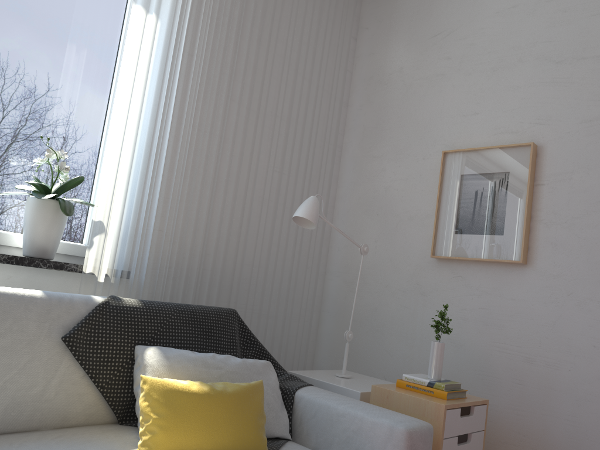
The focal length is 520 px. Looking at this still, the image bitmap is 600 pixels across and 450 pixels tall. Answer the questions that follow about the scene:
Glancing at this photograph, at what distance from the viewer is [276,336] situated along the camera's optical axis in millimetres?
2610

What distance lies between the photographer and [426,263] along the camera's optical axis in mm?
2533

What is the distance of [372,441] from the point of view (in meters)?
1.60

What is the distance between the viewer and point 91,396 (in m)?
1.56

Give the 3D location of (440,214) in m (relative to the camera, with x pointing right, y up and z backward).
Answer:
(0.67, 0.10, -2.48)

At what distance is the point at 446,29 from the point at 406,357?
5.53 feet

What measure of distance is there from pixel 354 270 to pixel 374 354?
0.46 metres

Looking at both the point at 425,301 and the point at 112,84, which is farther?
the point at 425,301

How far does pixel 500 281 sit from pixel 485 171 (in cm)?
50

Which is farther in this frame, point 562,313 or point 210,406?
point 562,313

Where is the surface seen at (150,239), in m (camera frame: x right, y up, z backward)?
(-0.60, -0.02, -2.08)

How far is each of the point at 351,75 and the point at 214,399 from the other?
2.23 meters

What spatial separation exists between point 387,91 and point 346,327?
133cm

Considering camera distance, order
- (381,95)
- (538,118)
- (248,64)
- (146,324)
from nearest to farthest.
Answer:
(146,324) → (538,118) → (248,64) → (381,95)

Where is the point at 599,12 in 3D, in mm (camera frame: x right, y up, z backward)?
(1259, 932, -2186)

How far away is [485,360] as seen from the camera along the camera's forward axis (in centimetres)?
226

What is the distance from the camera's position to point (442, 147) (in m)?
2.59

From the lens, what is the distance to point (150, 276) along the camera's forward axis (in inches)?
82.1

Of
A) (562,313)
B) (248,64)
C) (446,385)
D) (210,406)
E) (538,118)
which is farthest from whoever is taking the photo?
(248,64)

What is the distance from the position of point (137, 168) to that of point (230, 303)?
2.48 ft

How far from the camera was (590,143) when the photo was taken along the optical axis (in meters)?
2.12

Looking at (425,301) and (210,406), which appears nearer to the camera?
(210,406)

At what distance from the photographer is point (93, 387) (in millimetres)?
1570
